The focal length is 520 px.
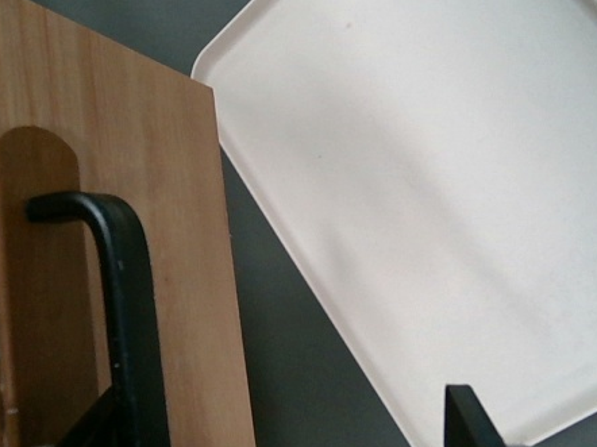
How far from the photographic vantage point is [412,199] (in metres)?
0.372

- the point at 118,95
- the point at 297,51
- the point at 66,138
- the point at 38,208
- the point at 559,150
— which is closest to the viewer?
the point at 38,208

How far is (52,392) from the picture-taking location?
0.473ft

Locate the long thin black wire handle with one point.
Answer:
(138,338)

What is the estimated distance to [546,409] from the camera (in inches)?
13.10

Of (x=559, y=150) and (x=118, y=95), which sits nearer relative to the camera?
(x=118, y=95)

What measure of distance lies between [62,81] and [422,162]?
0.845ft

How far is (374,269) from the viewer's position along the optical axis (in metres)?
0.384

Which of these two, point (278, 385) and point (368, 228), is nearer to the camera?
point (368, 228)

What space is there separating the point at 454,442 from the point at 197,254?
0.126 metres

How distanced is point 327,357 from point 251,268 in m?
0.094

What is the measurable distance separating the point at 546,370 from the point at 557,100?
0.579 ft

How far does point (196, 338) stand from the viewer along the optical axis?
0.205 metres

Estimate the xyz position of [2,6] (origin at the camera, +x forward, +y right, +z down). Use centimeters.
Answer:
(15.7, -8.9, -6.5)

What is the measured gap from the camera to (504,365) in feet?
1.129

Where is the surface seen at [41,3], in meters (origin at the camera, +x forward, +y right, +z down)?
(0.538, -0.264, -0.227)

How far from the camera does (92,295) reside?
0.162m

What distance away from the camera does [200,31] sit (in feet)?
1.483
